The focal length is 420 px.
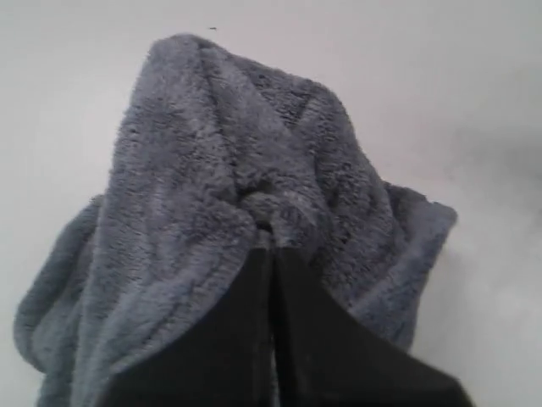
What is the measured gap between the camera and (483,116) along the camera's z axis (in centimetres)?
30.9

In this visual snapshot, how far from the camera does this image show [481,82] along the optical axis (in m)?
0.32

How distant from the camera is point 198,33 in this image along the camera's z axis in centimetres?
35.6

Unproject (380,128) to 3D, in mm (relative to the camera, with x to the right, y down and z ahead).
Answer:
(82, -42, 310)

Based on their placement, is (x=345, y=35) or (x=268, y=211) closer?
(x=268, y=211)

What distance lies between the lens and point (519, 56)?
0.33m

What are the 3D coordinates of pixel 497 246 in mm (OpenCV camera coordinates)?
(146, 40, 270)

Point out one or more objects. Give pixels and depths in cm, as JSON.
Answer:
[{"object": "towel", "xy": [229, 170], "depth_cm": 18.3}]

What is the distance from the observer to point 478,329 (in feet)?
0.82

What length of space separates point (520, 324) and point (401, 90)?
17.8 centimetres

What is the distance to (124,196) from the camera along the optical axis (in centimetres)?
17.8

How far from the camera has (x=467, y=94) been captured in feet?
1.04

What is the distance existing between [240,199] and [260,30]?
21.6 cm

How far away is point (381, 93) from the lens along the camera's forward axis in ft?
1.06

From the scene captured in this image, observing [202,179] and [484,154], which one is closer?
[202,179]

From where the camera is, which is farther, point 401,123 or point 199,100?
point 401,123

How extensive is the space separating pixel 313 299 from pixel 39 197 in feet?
0.91

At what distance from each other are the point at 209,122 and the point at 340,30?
0.21 m
